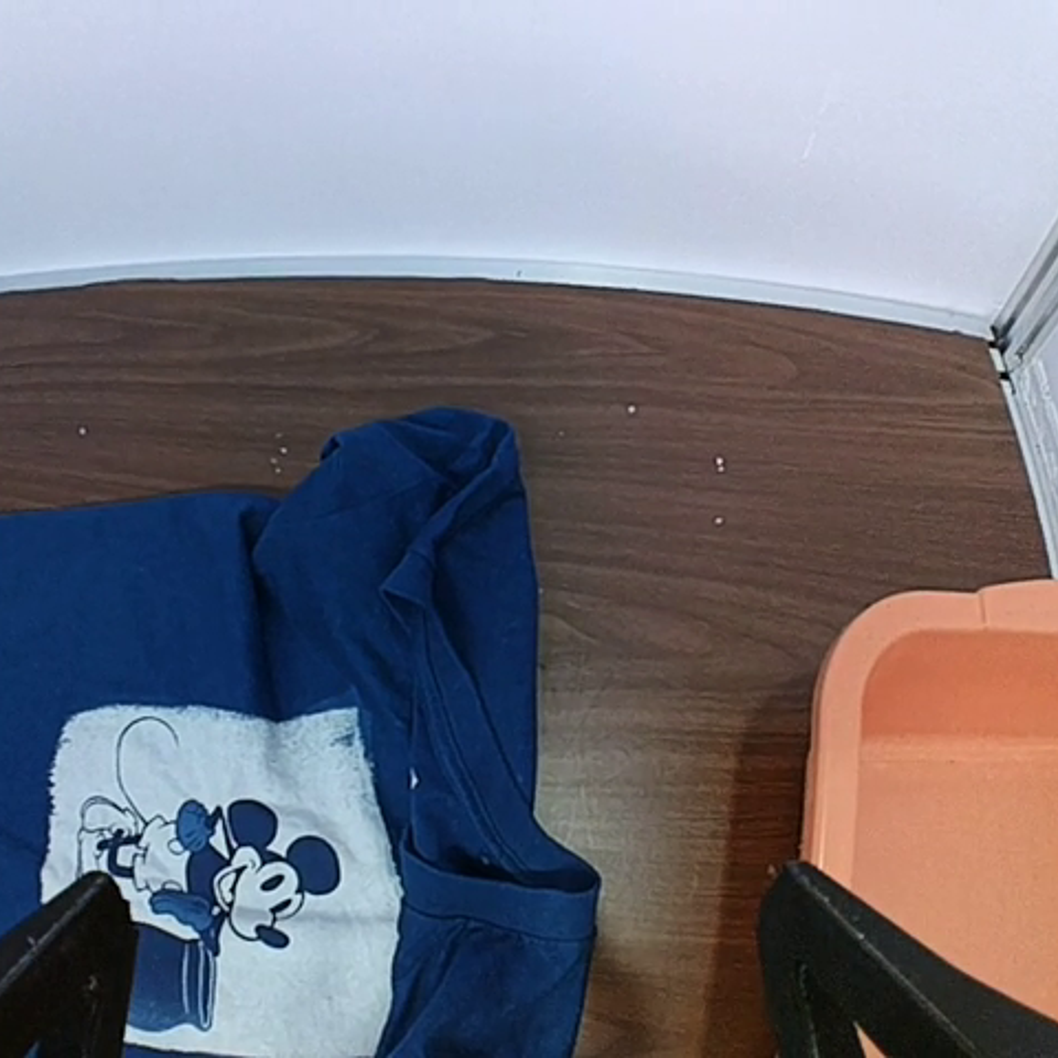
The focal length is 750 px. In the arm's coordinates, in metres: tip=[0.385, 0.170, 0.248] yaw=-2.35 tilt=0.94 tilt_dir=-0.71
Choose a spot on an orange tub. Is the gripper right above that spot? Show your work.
Orange tub: at (970, 728)
Where the gripper would land: (499, 914)
Error right in the picture ≈ 0.234 m
Error up in the picture ≈ 0.056 m
Picture right, in the arm's axes = (cos(yaw), sin(yaw)) = (cos(-2.35), sin(-2.35)) = (-0.703, -0.711)
Picture up, in the arm's axes = (-sin(yaw), cos(yaw)) = (0.711, -0.703)
Move = error right × picture right + error up × picture up = 0.234 × (-0.703, -0.711) + 0.056 × (0.711, -0.703) = (-0.125, -0.206) m
Target = tip + move = (0.385, 0.170) + (-0.125, -0.206) = (0.260, -0.036) m
Length of the move = √((-0.125)² + (-0.206)²) = 0.241 m
Lined up (within 0.02 m)? 0.241 ≥ 0.02, so no
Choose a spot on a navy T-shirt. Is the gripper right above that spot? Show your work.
Navy T-shirt: at (252, 706)
Where the gripper would land: (499, 914)
Error right in the picture ≈ -0.110 m
Error up in the picture ≈ 0.094 m
Picture right, in the arm's axes = (cos(yaw), sin(yaw)) = (cos(-2.35), sin(-2.35)) = (-0.703, -0.711)
Picture up, in the arm's axes = (-sin(yaw), cos(yaw)) = (0.711, -0.703)
Move = error right × picture right + error up × picture up = -0.110 × (-0.703, -0.711) + 0.094 × (0.711, -0.703) = (0.144, 0.012) m
Target = tip + move = (0.385, 0.170) + (0.144, 0.012) = (0.529, 0.182) m
Length of the move = √(0.144² + 0.012²) = 0.144 m
Lined up (within 0.02 m)? 0.144 ≥ 0.02, so no
